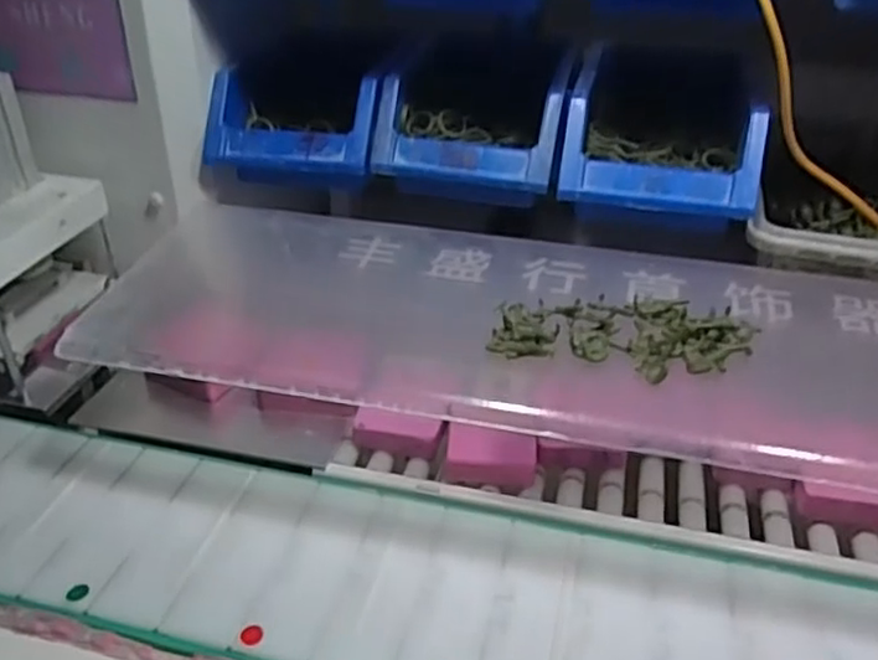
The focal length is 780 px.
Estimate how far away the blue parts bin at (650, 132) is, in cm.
55.7
